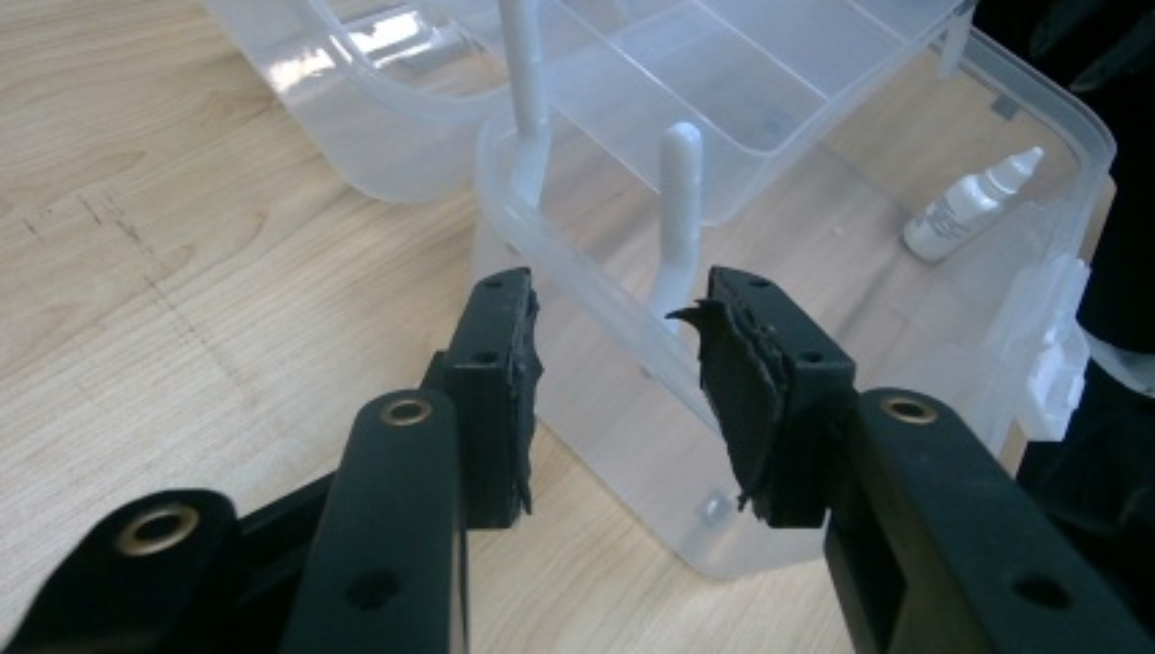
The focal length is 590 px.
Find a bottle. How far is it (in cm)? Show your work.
Position in the image: (965, 211)
Opposite edges: (958, 180), (992, 219)
Apparent span = √((992 − 958)² + (219 − 180)²) = 52 px
Real span ≈ 3.0 cm
Distance from the camera = focal length × real span / apparent span = 590 × 3.0 / 52 = 34.0 cm
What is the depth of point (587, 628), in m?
0.22
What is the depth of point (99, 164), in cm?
26.0
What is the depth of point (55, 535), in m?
0.19
